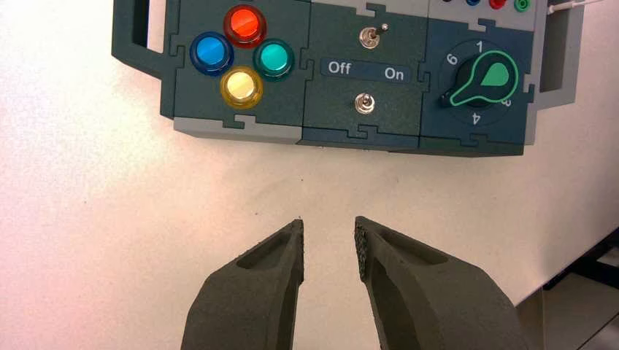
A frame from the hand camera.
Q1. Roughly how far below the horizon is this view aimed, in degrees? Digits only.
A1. 82

